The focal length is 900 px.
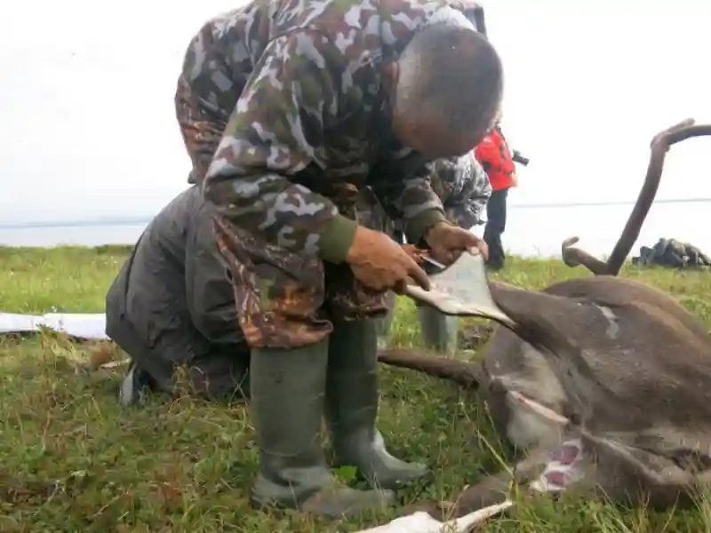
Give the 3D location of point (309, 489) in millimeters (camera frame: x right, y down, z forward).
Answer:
(-104, 507, 2045)

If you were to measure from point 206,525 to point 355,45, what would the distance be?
1079mm

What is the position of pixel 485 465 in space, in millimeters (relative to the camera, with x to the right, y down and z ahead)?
(329, 504, 2277)

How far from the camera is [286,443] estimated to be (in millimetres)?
2039

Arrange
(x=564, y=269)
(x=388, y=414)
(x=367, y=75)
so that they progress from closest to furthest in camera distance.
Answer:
(x=367, y=75)
(x=388, y=414)
(x=564, y=269)

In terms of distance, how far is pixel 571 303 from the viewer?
2258 mm

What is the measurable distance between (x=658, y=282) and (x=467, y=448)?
10.4ft

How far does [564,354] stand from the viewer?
85.7 inches

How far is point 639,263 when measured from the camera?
6703 mm

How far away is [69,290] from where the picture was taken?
595 cm

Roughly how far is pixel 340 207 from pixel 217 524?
76 cm

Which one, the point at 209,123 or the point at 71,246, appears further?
the point at 71,246

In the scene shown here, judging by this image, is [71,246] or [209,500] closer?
[209,500]

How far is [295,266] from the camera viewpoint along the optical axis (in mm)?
1896

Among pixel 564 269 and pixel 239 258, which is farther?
pixel 564 269

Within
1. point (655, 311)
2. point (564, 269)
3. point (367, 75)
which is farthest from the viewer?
point (564, 269)

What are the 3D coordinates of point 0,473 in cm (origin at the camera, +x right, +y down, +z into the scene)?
(-87, 51, 220)

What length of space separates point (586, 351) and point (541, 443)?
0.83ft

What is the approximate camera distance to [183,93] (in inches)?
87.9

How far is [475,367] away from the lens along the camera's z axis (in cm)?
281

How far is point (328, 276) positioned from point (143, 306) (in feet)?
4.02

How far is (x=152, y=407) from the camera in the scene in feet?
9.38

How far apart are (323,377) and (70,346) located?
1.97 m
